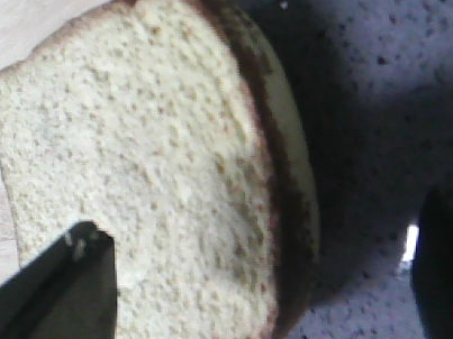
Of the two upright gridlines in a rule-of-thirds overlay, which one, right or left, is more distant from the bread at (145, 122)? right
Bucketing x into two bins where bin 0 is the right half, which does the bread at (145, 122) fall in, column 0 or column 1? column 1
